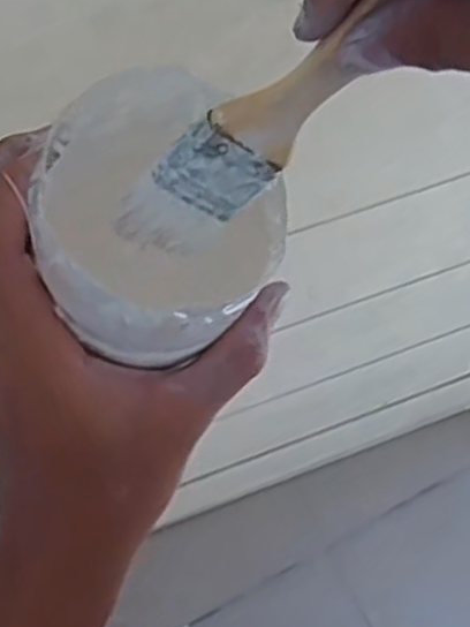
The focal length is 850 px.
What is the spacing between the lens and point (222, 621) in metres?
1.588

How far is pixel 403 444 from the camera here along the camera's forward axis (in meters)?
1.639

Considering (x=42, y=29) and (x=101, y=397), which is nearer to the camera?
(x=101, y=397)

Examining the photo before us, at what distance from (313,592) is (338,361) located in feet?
1.749

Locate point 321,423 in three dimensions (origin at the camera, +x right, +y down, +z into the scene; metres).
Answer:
(0.157, 0.192, 1.561)

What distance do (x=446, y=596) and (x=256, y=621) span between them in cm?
34.1

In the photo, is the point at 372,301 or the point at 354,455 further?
the point at 354,455

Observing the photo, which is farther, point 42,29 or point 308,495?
point 308,495

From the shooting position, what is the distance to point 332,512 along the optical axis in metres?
1.612

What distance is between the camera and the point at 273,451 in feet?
5.213

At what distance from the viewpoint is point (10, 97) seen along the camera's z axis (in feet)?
1.962

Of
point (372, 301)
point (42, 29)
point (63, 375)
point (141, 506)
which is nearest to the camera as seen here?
point (63, 375)

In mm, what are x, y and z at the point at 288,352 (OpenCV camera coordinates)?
(76, 52, 1213)

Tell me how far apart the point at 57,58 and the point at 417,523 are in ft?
4.162

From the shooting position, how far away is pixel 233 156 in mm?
266

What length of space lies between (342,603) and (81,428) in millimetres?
1389

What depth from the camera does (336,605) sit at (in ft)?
5.204

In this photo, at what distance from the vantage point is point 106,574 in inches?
12.53

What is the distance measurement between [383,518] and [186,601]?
38.1cm

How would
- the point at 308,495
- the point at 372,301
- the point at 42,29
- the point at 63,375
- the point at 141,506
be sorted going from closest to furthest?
the point at 63,375 → the point at 141,506 → the point at 42,29 → the point at 372,301 → the point at 308,495

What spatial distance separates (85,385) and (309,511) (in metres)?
1.370

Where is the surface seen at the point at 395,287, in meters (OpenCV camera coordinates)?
(0.223, -0.037, 1.179)

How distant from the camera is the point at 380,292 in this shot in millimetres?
1178
